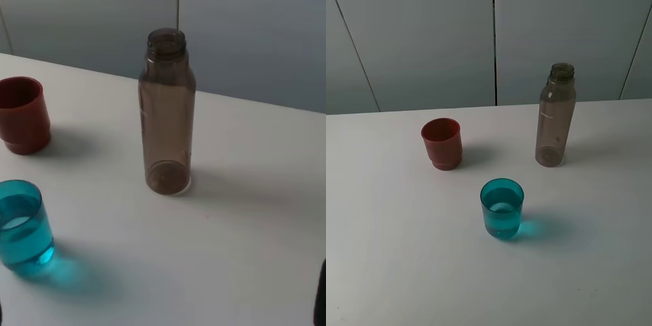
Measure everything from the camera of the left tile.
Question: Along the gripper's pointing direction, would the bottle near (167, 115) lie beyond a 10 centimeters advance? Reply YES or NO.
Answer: YES

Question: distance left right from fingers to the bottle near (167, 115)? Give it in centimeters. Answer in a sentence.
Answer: The left/right gap between the gripper fingers and the bottle near (167, 115) measures 3.5 centimeters right.

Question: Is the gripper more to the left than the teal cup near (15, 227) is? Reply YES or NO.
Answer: NO

